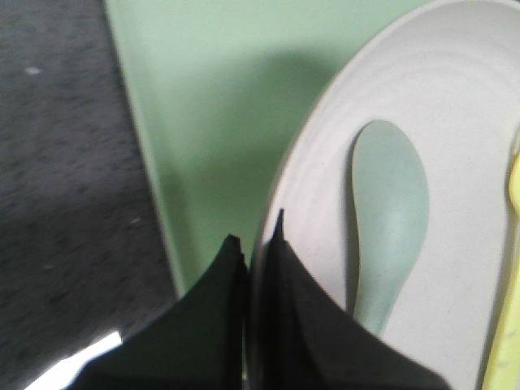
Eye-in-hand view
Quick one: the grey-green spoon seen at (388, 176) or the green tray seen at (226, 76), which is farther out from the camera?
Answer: The green tray
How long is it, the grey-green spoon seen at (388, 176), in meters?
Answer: 0.080 meters
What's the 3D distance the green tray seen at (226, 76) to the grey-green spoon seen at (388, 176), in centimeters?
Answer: 12.5 centimeters
